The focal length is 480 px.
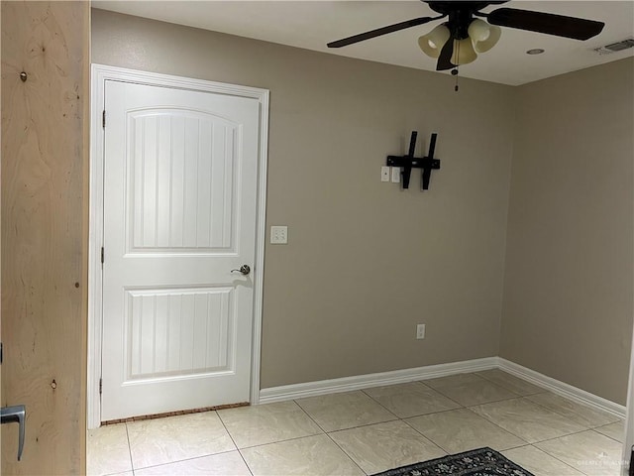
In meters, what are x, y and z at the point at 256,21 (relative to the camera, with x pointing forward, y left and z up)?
(2.81, 0.35, 1.26)

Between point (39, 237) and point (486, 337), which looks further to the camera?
point (486, 337)

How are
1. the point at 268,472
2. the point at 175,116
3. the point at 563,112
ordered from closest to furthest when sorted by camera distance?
the point at 268,472, the point at 175,116, the point at 563,112

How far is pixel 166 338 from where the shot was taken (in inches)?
121

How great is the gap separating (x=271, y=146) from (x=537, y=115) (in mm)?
2258

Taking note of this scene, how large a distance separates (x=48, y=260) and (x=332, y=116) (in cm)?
266

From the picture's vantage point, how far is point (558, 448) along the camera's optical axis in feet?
9.36

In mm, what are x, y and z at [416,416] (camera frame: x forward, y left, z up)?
(3227, -664, -1193)

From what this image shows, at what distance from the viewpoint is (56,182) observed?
1009 millimetres

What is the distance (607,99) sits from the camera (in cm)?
342

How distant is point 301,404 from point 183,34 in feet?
8.33

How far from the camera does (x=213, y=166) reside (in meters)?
3.10

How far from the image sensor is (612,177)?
3.39 m

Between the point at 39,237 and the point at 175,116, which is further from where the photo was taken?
the point at 175,116

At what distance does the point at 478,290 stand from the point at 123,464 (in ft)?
9.83

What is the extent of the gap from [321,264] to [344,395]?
985mm

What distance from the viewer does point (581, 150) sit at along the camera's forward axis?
3.60 metres

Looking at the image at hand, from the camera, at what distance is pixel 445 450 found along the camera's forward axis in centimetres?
279

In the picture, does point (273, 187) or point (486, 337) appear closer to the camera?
point (273, 187)

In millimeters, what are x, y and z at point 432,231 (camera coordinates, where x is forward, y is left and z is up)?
(3902, -931, 52)

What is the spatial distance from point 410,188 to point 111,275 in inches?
88.1

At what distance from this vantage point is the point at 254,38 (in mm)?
3119

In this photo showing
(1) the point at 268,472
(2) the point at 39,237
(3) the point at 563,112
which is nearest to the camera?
(2) the point at 39,237
